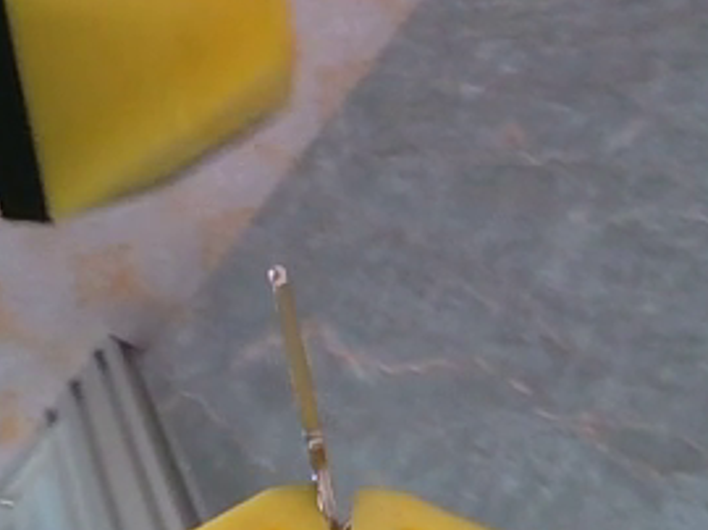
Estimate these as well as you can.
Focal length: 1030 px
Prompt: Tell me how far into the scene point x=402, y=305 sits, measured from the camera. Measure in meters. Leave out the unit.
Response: 0.555

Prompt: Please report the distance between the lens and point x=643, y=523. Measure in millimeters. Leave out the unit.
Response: 397

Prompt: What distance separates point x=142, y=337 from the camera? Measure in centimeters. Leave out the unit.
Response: 78.6

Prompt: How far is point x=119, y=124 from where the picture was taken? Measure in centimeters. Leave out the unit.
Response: 14.2

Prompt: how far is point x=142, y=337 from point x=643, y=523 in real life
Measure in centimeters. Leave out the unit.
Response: 47.5

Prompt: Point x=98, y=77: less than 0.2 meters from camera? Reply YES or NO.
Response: YES

